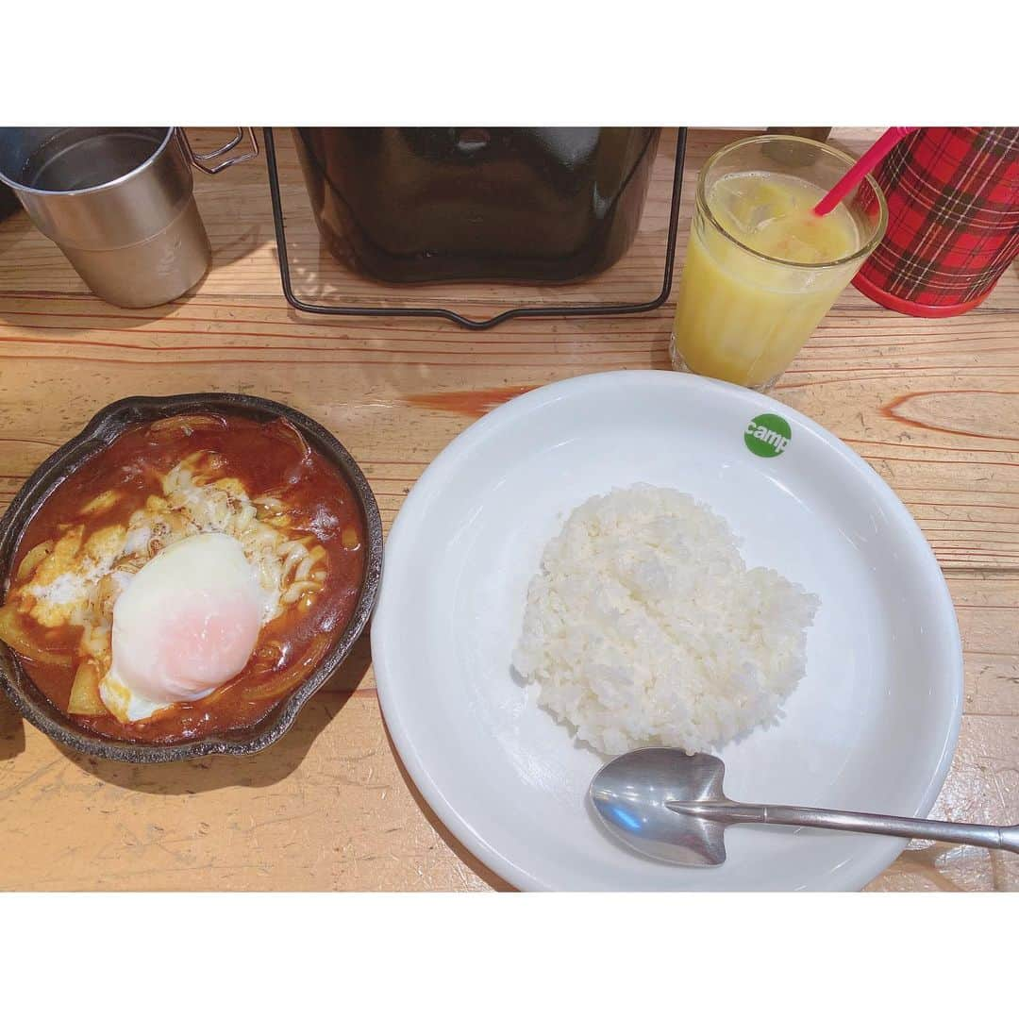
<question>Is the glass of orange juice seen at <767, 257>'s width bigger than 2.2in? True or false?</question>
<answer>True.</answer>
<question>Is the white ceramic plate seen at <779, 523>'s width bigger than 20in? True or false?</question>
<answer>False.</answer>
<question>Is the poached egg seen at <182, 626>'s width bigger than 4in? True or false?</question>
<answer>False.</answer>
